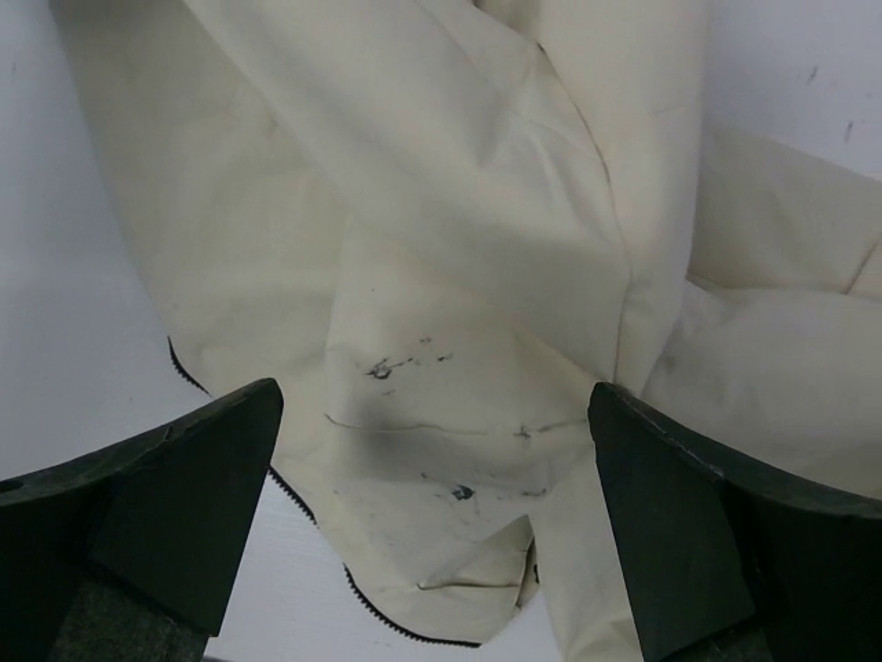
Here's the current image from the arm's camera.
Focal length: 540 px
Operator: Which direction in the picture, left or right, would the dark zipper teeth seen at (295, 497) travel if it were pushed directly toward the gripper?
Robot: right
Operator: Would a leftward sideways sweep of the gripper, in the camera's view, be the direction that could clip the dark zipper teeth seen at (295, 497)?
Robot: yes
